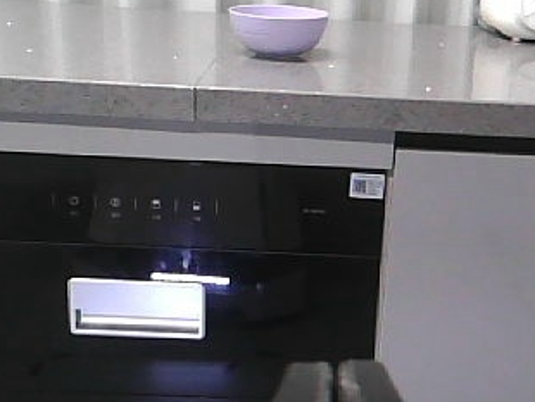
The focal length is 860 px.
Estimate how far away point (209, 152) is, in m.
0.994
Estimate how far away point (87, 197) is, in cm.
101.4
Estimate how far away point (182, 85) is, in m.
0.965
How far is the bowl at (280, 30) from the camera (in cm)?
111.8
